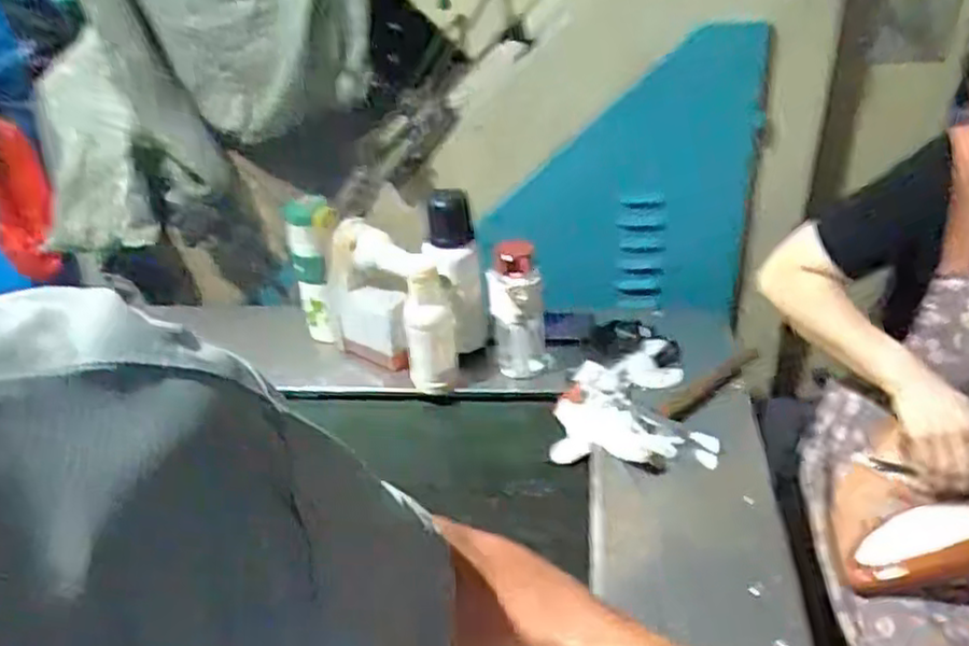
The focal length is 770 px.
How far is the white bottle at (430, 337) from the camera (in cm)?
105.3
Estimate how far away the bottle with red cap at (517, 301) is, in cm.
105.7
